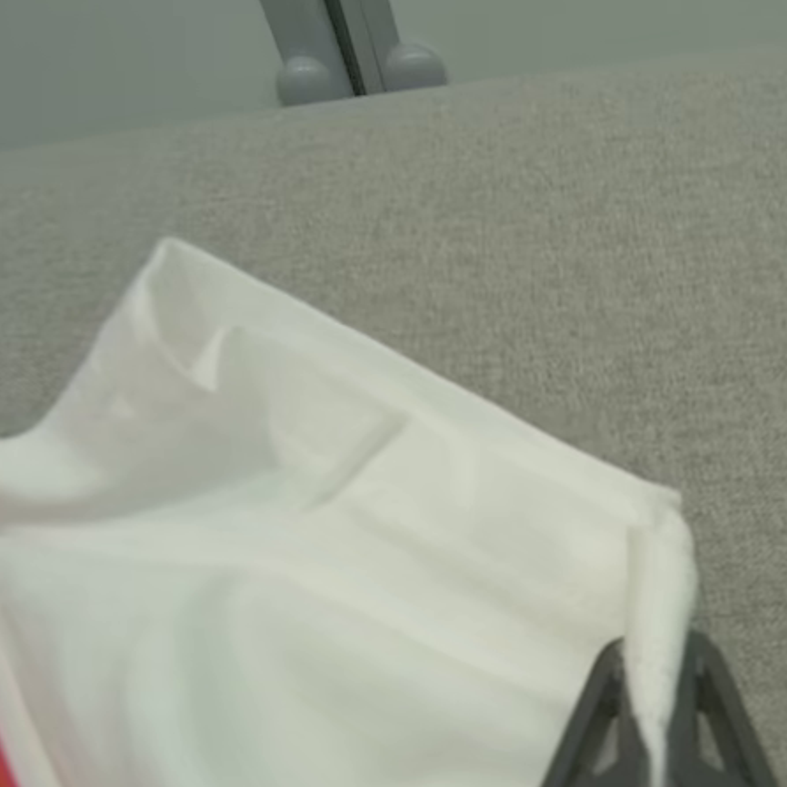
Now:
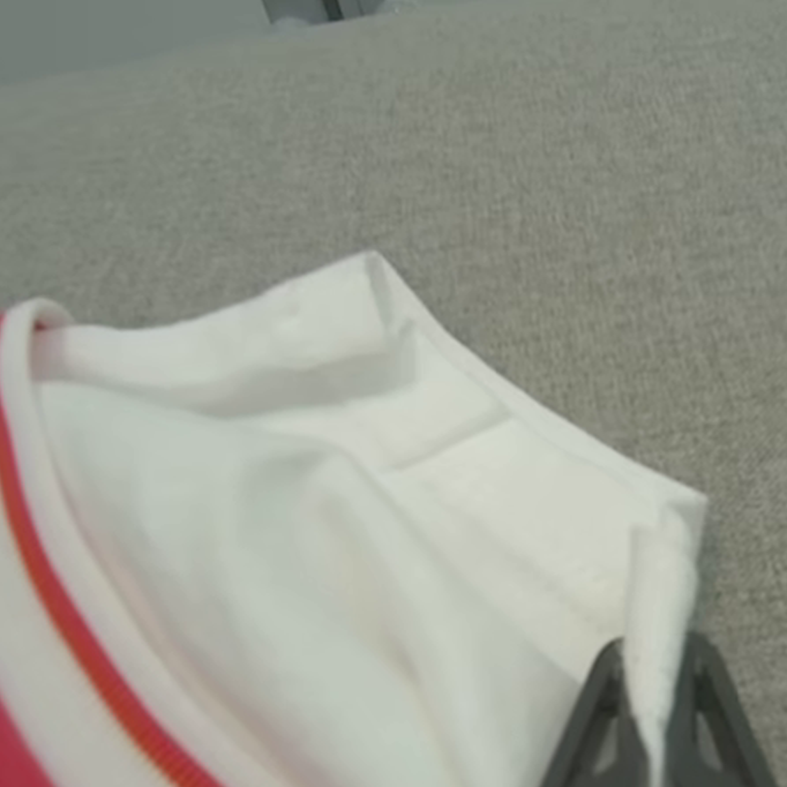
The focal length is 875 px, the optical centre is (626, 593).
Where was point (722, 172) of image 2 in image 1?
[715, 330]
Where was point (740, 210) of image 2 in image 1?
[731, 380]
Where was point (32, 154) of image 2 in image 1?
[5, 256]
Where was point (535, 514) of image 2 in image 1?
[488, 761]
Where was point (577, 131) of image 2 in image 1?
[568, 270]
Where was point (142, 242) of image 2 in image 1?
hidden
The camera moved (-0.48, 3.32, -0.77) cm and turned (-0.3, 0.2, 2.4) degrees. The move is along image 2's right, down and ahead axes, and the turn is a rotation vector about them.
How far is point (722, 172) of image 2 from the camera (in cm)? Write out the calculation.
In image 1: (715, 330)
Lens distortion: small
Without the rotation = (715, 330) rotated by (0.3, -0.2, -2.4) degrees = (701, 322)
Parallax in y = 322 − 172 = 150 px
Pixels from centre = 322 − 593 = -271 px
Depth = (focal length × move down − pixels from centre × move ahead) / parallax = (875 × 3.32 − (-271) × (-0.77)) / 150 = (2905 − 208.67) / 150 = 2696.33 / 150 = 18.0 cm
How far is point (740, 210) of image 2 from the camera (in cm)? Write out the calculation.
In image 1: (731, 380)
Lens distortion: small
Without the rotation = (731, 380) rotated by (0.3, -0.2, -2.4) degrees = (719, 371)
Parallax in y = 371 − 210 = 161 px
Pixels from centre = 371 − 593 = -222 px
Depth = (focal length × move down − pixels from centre × move ahead) / parallax = (875 × 3.32 − (-222) × (-0.77)) / 161 = (2905 − 170.94) / 161 = 2734.06 / 161 = 17.0 cm
